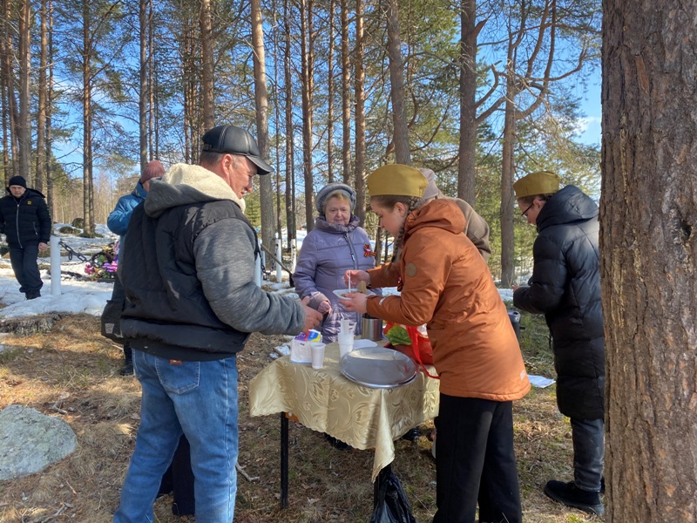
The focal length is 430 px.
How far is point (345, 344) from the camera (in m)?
2.30
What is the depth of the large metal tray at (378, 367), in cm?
208.2
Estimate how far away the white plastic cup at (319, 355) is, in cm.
212.5
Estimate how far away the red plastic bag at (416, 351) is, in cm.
222.5
